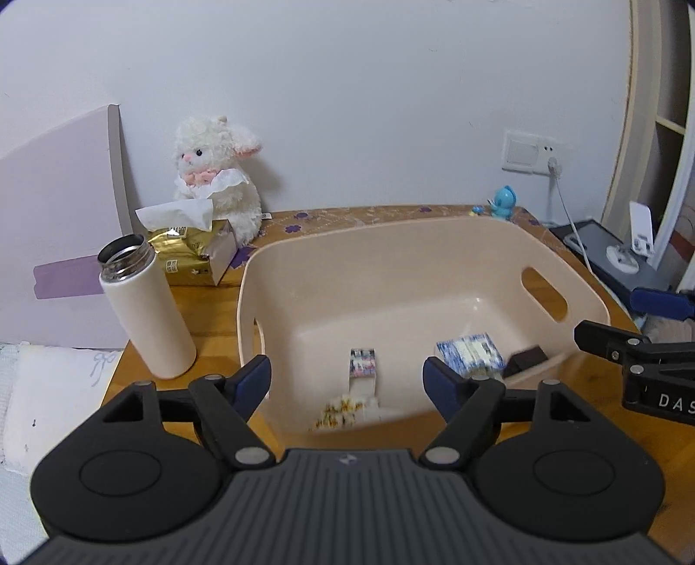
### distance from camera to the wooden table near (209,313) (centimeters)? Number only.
39.4

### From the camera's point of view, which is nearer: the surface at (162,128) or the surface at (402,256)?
surface at (402,256)

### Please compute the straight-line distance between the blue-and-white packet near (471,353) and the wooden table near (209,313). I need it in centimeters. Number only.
32.0

